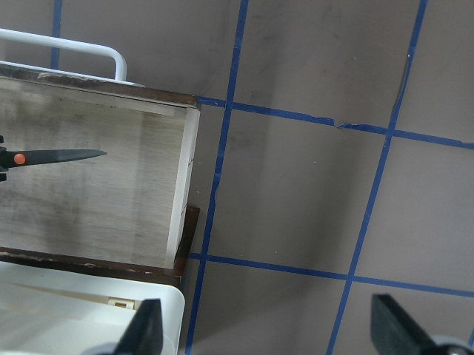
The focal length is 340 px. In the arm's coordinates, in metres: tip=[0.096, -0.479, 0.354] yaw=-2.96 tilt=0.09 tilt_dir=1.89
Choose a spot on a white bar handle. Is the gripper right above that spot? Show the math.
White bar handle: pixel (10, 35)
Spot straight below the gripper: (244, 173)
Error right in the image ≈ -0.225 m
Error up in the image ≈ 0.164 m
Image right, in the arm's axes = (cos(yaw), sin(yaw)) = (cos(-2.96), sin(-2.96)) = (-0.984, -0.181)
Image up, in the arm's axes = (-sin(yaw), cos(yaw)) = (0.181, -0.984)
Move = error right × image right + error up × image up = -0.225 × (-0.984, -0.181) + 0.164 × (0.181, -0.984) = (0.251, -0.121) m
Target = tip + move = (0.096, -0.479) + (0.251, -0.121) = (0.347, -0.600) m
Length of the move = √(0.251² + (-0.121)²) = 0.279 m
Lined up (within 0.02 m)? 0.279 ≥ 0.02, so no
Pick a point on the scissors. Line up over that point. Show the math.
Scissors: pixel (10, 159)
Spot straight below the gripper: (244, 173)
Error right in the image ≈ -0.221 m
Error up in the image ≈ 0.049 m
Image right, in the arm's axes = (cos(yaw), sin(yaw)) = (cos(-2.96), sin(-2.96)) = (-0.984, -0.181)
Image up, in the arm's axes = (-sin(yaw), cos(yaw)) = (0.181, -0.984)
Move = error right × image right + error up × image up = -0.221 × (-0.984, -0.181) + 0.049 × (0.181, -0.984) = (0.226, -0.008) m
Target = tip + move = (0.096, -0.479) + (0.226, -0.008) = (0.322, -0.487) m
Length of the move = √(0.226² + (-0.008)²) = 0.226 m
Lined up before moving (within 0.02 m)? 0.226 ≥ 0.02, so no
